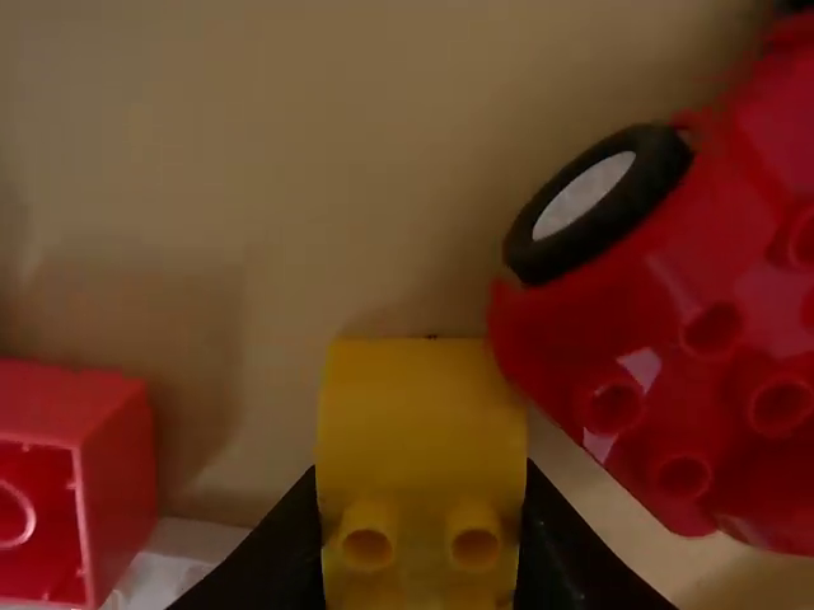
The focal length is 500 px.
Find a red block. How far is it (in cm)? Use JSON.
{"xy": [108, 483], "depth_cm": 7.9}
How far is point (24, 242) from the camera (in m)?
0.085
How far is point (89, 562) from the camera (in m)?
0.077
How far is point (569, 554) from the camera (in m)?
0.060
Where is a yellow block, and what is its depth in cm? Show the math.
Pixel: (420, 425)
Edge pixels: (316, 474), (525, 474)
Size in the image = 525 − 316 = 209 px
Actual size ≈ 3.0 cm
Depth = focal length × actual size / size in the image = 500 × 3.0 / 209 = 7.2 cm
